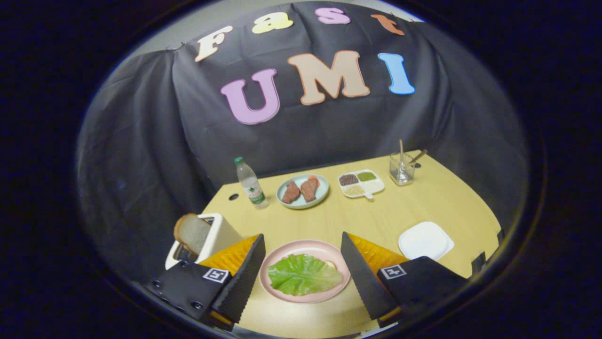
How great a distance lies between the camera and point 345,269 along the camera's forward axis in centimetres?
27.0

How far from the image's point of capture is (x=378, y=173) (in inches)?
25.48

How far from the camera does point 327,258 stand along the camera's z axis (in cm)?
31.5

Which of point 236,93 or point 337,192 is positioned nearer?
point 337,192

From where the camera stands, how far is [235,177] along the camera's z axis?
0.89m

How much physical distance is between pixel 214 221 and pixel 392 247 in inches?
16.83

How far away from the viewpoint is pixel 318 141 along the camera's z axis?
2.592 feet

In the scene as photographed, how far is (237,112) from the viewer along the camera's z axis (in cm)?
70.8

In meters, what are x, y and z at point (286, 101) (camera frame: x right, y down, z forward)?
(-0.093, -0.419, 0.683)

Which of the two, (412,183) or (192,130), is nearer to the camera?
(412,183)

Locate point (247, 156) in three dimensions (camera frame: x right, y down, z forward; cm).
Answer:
(-32.9, -12.8, 83.3)

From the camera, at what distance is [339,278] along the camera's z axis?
0.24 metres

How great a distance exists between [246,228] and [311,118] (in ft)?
2.09

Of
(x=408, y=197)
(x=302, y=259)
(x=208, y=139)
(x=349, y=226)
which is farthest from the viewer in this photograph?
(x=208, y=139)

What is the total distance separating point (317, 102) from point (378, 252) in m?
0.76

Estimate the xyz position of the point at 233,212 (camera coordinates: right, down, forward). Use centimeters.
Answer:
(-29.1, 17.2, 57.2)

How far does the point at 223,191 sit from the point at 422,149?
3.953 feet

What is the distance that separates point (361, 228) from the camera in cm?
39.1

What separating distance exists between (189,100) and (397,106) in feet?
3.94

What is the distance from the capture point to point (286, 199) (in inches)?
22.15

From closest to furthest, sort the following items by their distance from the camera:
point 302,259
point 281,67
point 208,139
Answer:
point 302,259
point 281,67
point 208,139

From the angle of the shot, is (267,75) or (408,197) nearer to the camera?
(408,197)

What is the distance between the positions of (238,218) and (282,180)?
12.23 inches
